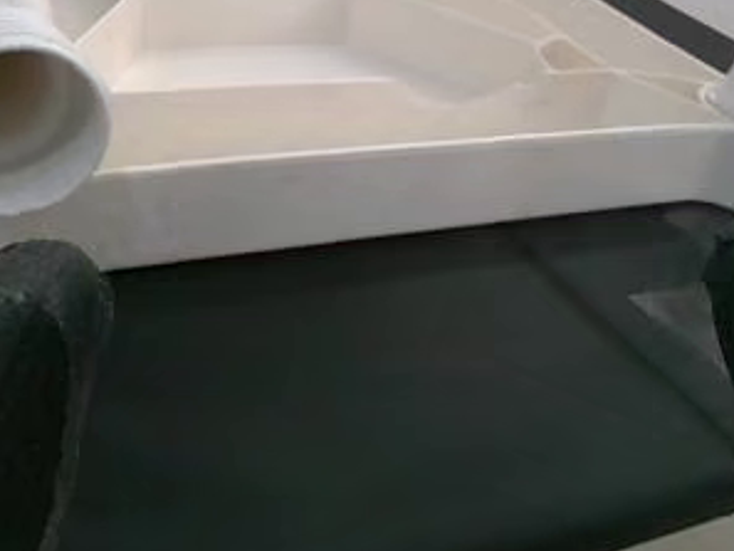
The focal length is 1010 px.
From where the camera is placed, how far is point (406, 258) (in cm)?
32.7

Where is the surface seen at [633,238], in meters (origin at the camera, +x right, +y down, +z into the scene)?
(0.096, -0.013, 0.365)

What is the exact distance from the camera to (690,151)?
36.6cm

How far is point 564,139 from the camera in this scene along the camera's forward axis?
0.331 metres

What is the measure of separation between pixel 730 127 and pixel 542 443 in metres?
0.162

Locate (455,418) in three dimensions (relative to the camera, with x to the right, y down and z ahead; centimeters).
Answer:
(2.4, 3.8, 27.5)

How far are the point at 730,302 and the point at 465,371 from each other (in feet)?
0.643

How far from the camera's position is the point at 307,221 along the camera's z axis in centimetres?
30.2

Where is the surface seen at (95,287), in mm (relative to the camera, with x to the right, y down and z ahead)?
(-26, 1, 99)

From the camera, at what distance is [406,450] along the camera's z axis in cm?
26.3

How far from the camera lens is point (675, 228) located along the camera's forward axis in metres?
0.375

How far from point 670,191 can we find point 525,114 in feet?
0.201

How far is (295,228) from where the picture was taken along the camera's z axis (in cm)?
30.2

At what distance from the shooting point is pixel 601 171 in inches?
13.88

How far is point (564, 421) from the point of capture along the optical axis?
0.282 metres

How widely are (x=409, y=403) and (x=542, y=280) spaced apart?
8.0 centimetres

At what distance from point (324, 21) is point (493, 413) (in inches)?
8.47

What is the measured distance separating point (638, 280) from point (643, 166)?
45 mm
